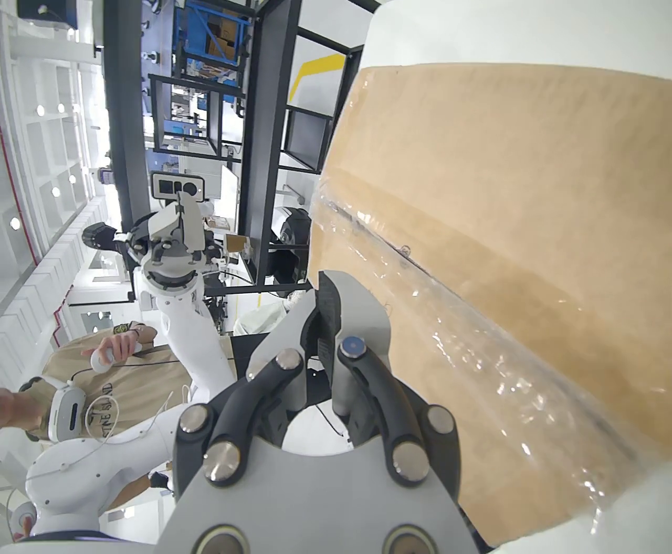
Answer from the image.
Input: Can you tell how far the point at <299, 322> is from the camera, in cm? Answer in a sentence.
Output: In this image, the depth of the point at <299, 322> is roughly 10.3 cm.
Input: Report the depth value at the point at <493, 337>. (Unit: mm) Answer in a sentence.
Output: The z-distance from the camera to the point at <493, 337> is 143 mm.
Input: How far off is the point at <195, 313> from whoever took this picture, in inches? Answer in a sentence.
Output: The point at <195, 313> lies at roughly 16.9 in from the camera.
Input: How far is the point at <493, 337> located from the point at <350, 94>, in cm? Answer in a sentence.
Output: The vector from the point at <493, 337> to the point at <350, 94> has a length of 25.2 cm.
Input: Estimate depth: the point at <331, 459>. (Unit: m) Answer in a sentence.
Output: The distance between the lens and the point at <331, 459> is 0.058 m.
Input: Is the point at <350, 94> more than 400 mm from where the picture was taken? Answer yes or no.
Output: No
